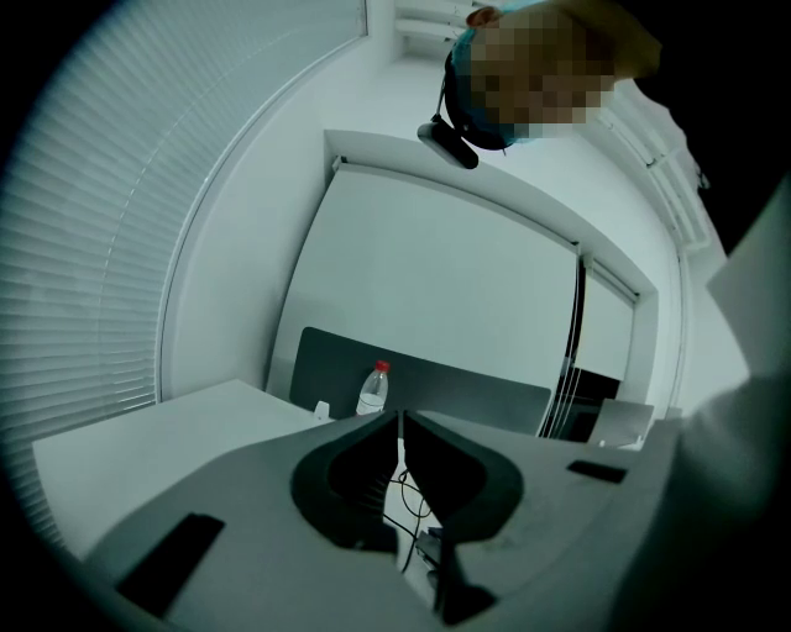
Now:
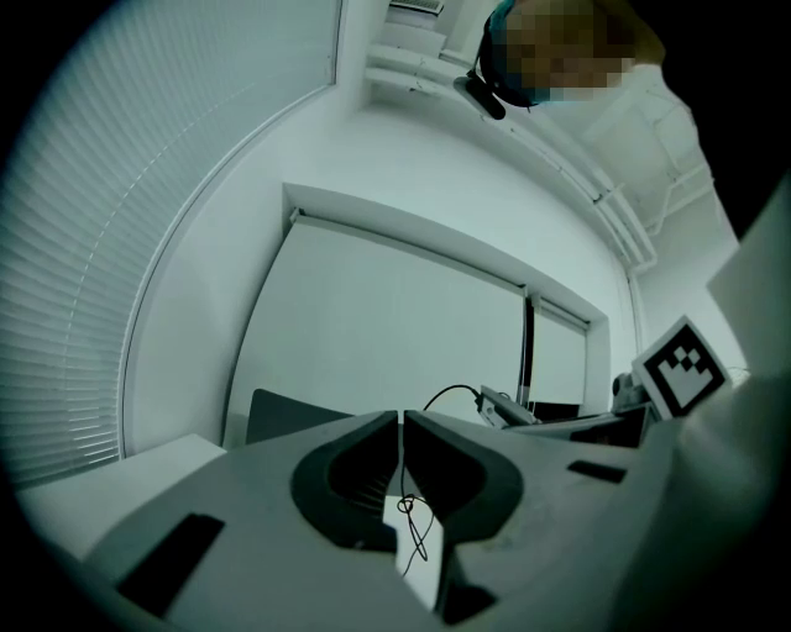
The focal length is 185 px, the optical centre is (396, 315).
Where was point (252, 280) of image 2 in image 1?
[298, 227]
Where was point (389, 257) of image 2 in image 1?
[439, 202]
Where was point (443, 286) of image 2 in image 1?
[495, 235]
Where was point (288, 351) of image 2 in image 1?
[336, 295]
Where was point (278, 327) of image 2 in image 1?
[325, 272]
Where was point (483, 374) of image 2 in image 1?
[531, 336]
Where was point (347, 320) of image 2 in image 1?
[397, 264]
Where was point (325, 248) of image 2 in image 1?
[372, 193]
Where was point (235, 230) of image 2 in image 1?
[281, 172]
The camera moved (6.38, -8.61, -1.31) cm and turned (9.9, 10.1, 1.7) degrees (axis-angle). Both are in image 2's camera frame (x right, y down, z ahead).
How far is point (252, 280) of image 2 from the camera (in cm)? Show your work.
Same point in image 1: (298, 227)
Lens distortion: too large to triangulate
Depth ≈ 61.7 cm
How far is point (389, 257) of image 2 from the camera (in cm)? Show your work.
Same point in image 1: (439, 202)
Lens distortion: too large to triangulate
Depth ≈ 77.8 cm
